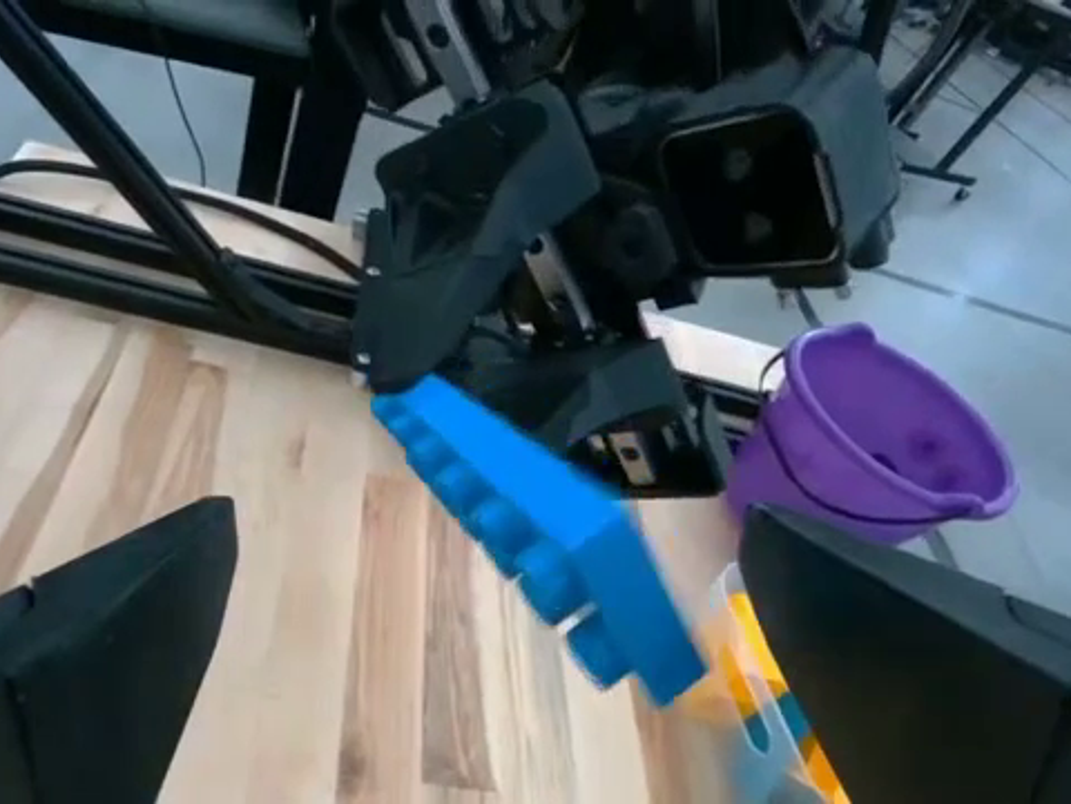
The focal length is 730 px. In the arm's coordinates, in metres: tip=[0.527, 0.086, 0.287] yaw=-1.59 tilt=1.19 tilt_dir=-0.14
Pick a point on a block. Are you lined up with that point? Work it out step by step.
Block: at (541, 514)
Spot straight below the gripper: (499, 530)
Offset right in the image: about -0.001 m
Offset up in the image: about -0.009 m (measured parallel to the ground, though from here the point appears above the landing spot)
Image right, in the arm's axes = (cos(yaw), sin(yaw)) = (cos(-1.59), sin(-1.59)) = (-0.019, -1.000)
Image up, in the arm's axes = (-sin(yaw), cos(yaw)) = (1.000, -0.019)
Move = offset right * image right + offset up * image up = -0.001 * (-0.019, -1.000) + (-0.009) * (1.000, -0.019) = (-0.009, 0.001) m
Target = tip + move = (0.527, 0.086) + (-0.009, 0.001) = (0.518, 0.087) m
Length of the move = sqrt((-0.009)^2 + 0.001^2) = 0.009 m
Lined up (within 0.02 m)? 0.009 < 0.02, so yes
